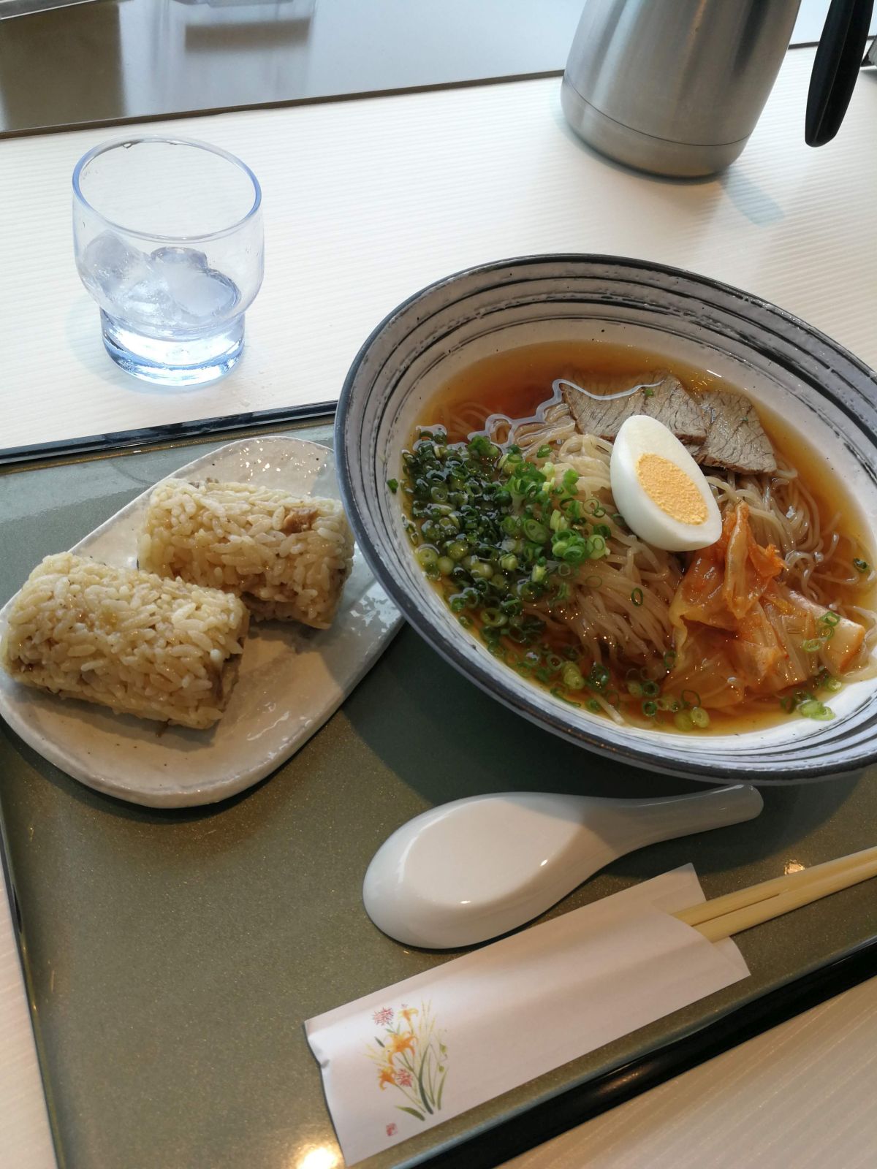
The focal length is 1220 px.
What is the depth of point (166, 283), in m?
0.467
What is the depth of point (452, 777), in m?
0.386
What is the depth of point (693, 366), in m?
0.486
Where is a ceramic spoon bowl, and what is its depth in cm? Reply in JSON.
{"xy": [520, 858], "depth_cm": 36.0}
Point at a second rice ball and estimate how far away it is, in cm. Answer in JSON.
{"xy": [251, 547], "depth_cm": 38.6}
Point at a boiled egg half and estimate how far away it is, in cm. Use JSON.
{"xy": [661, 488], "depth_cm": 43.7}
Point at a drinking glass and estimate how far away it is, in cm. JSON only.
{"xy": [169, 253], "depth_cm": 46.2}
